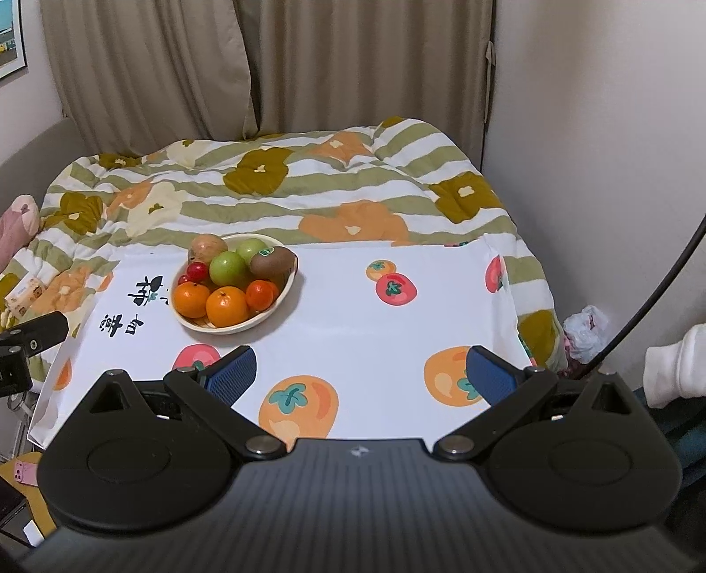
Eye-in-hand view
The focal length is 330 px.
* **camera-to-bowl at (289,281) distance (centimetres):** 45.1
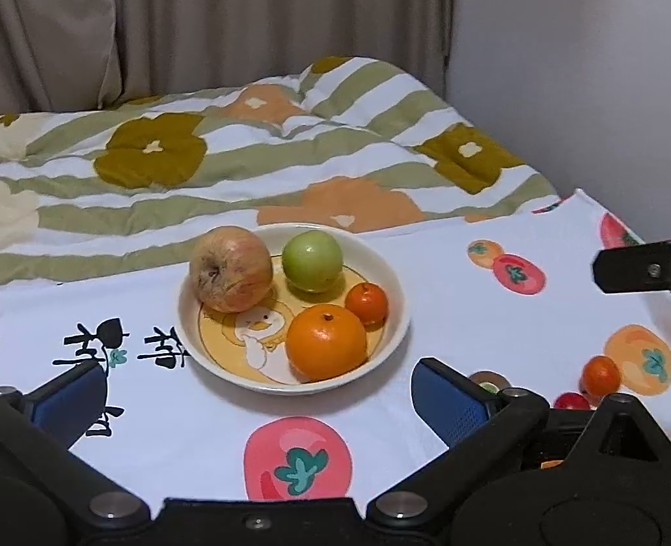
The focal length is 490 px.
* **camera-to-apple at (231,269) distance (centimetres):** 38.5
